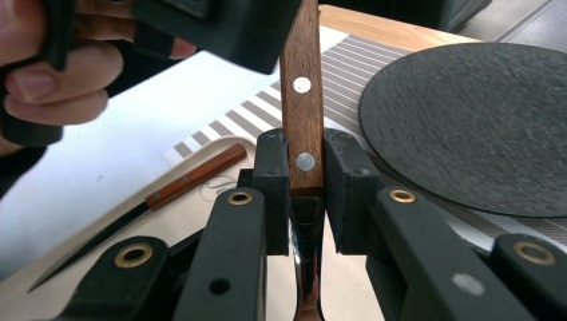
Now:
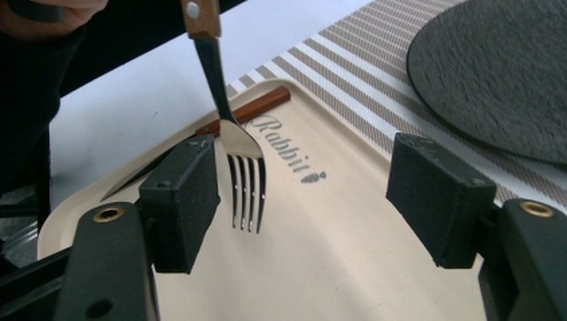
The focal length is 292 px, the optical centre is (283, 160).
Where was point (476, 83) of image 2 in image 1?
[424, 134]
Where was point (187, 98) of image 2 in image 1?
[137, 159]
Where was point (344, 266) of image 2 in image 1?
out of view
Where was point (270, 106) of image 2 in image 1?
[227, 165]
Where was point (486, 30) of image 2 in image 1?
[425, 82]
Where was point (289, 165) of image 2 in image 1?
hidden
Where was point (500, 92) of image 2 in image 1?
[447, 142]
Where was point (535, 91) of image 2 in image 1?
[476, 140]
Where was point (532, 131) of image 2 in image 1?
[481, 181]
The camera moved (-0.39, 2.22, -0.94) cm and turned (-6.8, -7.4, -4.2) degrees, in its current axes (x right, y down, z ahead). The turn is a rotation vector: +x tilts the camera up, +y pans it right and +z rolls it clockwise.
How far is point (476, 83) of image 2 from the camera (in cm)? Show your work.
In image 1: (424, 134)
Lens distortion: small
Corrected for the turn = (424, 134) rotated by (6.8, 7.4, 4.2) degrees = (480, 108)
Parallax in y = 108 - 83 = 25 px
Pixels from centre = 108 - 160 = -52 px
Depth = (focal length · move down - pixels from centre · move ahead) / parallax = (292 · 2.22 - (-52) · (-0.94)) / 25 = (648.24 - 48.88) / 25 = 599.36 / 25 = 24.0 cm
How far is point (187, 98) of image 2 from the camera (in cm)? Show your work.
In image 1: (137, 159)
Lens distortion: small
Corrected for the turn = (137, 159) rotated by (6.8, 7.4, 4.2) degrees = (182, 116)
Parallax in y = 116 - 98 = 18 px
Pixels from centre = 116 - 160 = -44 px
Depth = (focal length · move down - pixels from centre · move ahead) / parallax = (292 · 2.22 - (-44) · (-0.94)) / 18 = (648.24 - 41.36) / 18 = 606.88 / 18 = 33.7 cm
